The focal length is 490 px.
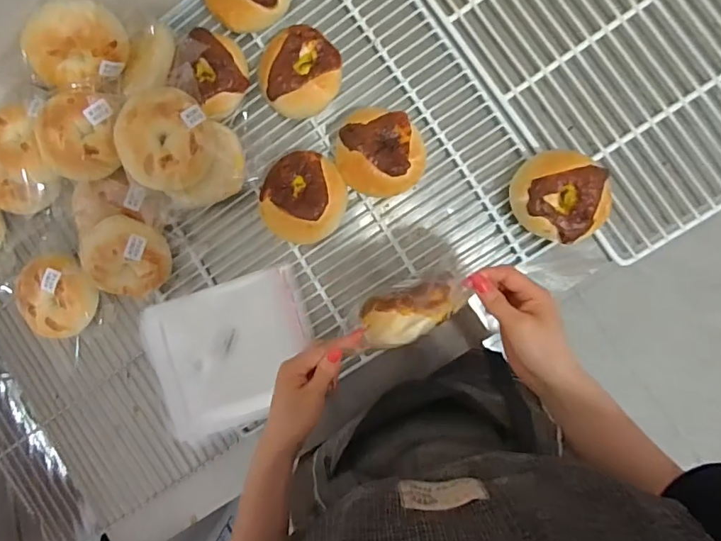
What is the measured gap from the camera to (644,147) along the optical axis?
629 millimetres

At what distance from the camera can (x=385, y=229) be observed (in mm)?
631

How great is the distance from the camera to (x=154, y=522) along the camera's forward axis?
2.060ft

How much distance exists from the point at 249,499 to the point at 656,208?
1.833 feet

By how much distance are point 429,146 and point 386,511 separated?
43.5cm

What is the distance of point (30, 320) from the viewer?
22.95 inches

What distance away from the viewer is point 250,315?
62.0cm

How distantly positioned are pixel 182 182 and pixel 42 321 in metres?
0.265

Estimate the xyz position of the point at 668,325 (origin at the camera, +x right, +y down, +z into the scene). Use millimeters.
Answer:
(713, 130, 1275)

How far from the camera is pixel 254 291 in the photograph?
620 mm

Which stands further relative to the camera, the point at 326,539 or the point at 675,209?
the point at 675,209

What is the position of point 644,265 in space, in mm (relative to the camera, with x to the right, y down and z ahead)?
(660, -12, 1276)

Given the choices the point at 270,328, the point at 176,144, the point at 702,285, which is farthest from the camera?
the point at 702,285

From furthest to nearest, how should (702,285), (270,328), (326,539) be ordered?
(702,285) > (270,328) > (326,539)

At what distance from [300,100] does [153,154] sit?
18.5 centimetres

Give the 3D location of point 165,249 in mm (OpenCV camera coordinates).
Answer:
(-244, -26, 583)

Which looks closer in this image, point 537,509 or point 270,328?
point 537,509

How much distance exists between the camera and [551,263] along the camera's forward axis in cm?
63.8

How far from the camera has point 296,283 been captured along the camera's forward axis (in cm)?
62.4

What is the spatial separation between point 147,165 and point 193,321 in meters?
0.204

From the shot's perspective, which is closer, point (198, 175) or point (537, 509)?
point (537, 509)

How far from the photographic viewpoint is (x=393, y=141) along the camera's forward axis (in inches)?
22.90

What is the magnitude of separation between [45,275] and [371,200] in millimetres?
425
